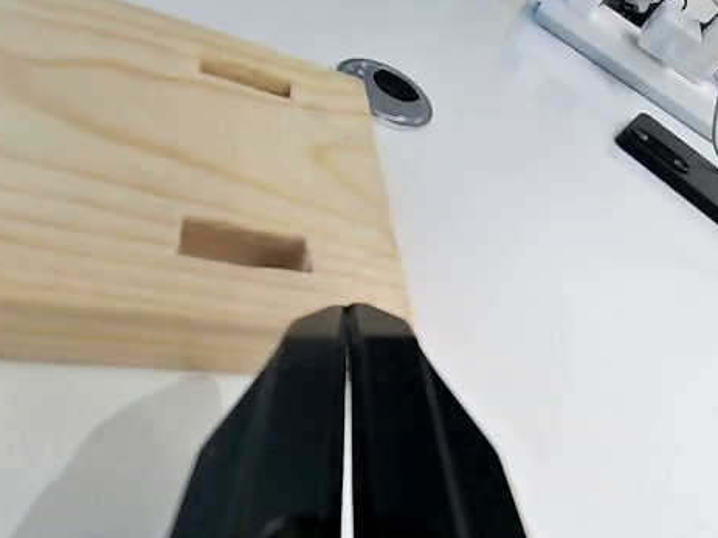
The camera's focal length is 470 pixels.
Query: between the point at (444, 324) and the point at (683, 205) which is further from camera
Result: the point at (683, 205)
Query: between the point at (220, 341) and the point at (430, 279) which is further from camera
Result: the point at (430, 279)
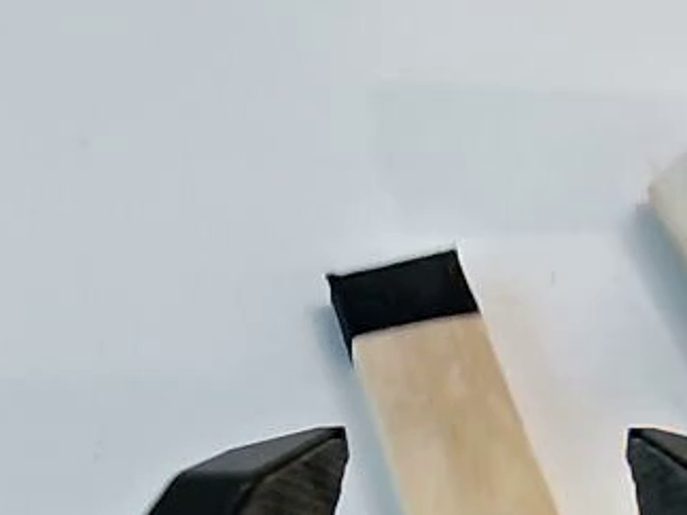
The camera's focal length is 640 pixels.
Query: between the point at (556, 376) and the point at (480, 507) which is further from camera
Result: the point at (556, 376)
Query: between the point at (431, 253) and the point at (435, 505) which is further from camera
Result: the point at (431, 253)
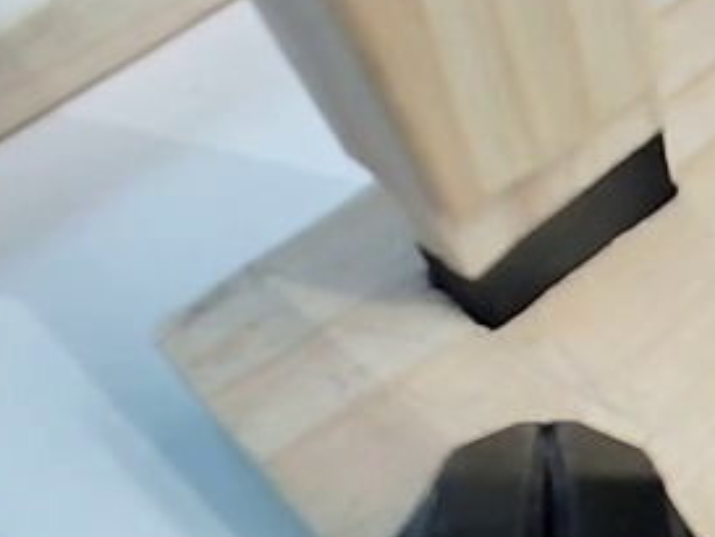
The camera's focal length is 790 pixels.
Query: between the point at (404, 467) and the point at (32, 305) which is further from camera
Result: the point at (32, 305)
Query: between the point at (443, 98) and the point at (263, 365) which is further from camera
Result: the point at (263, 365)
